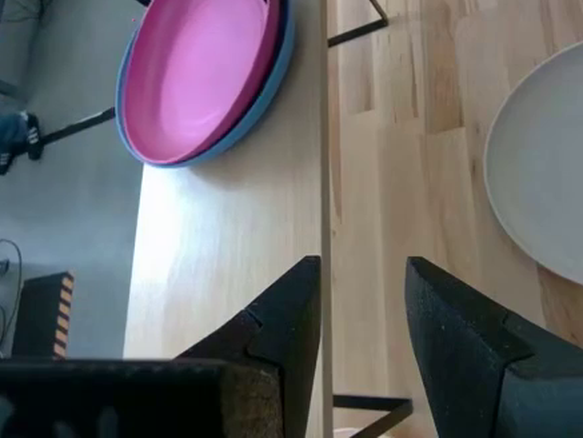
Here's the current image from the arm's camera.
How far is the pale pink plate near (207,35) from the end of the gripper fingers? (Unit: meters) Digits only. 0.330
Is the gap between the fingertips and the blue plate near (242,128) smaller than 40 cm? yep
